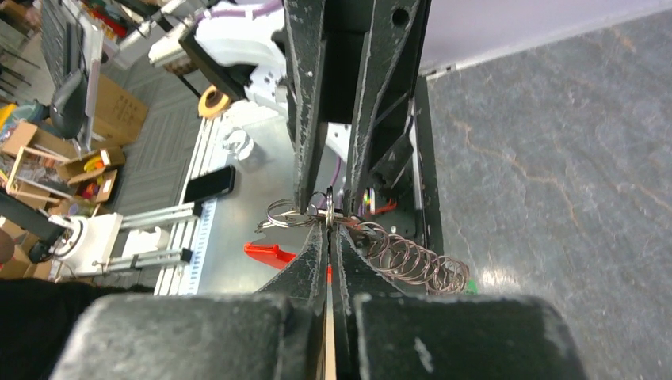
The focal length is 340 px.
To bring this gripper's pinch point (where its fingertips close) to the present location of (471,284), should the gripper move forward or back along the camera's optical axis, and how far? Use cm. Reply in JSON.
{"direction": "forward", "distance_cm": 34.3}

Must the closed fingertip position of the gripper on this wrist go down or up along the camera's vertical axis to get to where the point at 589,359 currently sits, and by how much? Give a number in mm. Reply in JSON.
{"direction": "down", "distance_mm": 184}

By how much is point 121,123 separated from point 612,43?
9.876 feet

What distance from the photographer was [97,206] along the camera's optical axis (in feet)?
7.911

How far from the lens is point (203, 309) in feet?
0.110

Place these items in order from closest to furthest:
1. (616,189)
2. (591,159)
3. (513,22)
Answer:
1. (616,189)
2. (591,159)
3. (513,22)

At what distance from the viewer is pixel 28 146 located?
8.402 feet

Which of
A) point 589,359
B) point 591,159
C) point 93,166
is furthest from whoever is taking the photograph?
point 93,166

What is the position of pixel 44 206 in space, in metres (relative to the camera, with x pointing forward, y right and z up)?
(2.501, -2.144, -0.116)

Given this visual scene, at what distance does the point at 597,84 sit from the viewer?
0.545 m

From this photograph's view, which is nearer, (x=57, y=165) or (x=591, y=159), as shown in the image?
(x=591, y=159)

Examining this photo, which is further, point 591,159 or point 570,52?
point 570,52

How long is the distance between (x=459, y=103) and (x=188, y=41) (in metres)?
0.471

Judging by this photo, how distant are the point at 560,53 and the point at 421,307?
0.732m

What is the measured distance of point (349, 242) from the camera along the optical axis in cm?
11.9

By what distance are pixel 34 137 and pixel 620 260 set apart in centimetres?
348.7

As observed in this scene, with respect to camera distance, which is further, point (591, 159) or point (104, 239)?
point (104, 239)

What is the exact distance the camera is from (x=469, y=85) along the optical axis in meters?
0.649

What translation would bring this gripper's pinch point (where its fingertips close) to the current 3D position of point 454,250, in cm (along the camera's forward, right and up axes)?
(37.6, 18.7, -7.5)

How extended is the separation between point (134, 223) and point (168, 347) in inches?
38.35

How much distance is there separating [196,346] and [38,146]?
3.430 meters

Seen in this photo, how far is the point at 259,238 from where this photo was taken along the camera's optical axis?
2.277 feet

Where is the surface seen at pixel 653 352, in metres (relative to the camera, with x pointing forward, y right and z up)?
(0.383, 0.360, -0.183)

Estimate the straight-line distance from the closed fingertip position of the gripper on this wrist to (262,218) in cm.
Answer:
58.8

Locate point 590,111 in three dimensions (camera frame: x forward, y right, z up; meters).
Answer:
(0.531, 0.402, 0.125)

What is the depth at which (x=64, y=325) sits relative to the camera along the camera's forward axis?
2.757 ft

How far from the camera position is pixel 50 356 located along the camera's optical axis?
79.6cm
